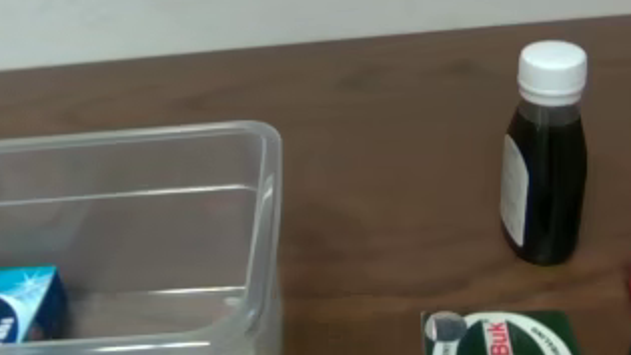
### distance camera the point at (245, 195)
Report lengths in m.
0.312m.

### What distance separates the point at (473, 197) from the camera? Report lengths in m.
0.396m.

### i need the depth for the point at (319, 349)
Report lengths in m.
0.316m.

### Can you tell me which is farther away, the point at (553, 131) or the point at (599, 137)?
The point at (599, 137).

### depth of the point at (331, 317)
Report lengths in m.
0.332m.

### What's the depth to the point at (477, 275)? Report lengths in m.
0.345m.

